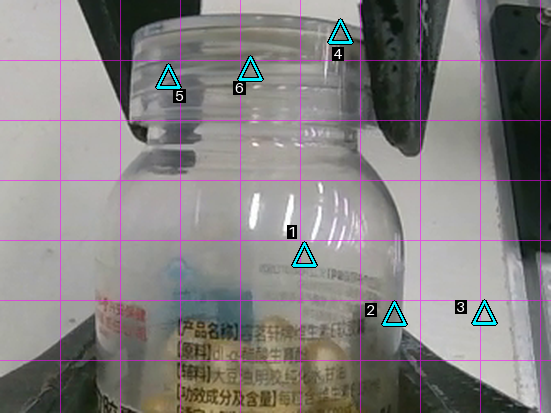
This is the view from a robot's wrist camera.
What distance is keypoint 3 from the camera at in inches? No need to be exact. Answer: ~13 inches
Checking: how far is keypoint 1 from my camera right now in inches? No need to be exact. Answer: ~3 inches
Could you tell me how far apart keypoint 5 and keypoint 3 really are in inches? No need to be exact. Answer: ~10 inches
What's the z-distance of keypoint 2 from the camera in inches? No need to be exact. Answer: ~4 inches
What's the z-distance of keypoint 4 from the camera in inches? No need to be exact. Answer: ~4 inches
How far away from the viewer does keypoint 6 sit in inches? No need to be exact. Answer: ~4 inches
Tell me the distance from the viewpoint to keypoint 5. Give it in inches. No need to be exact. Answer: ~4 inches
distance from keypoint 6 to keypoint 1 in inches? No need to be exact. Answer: ~1 inch
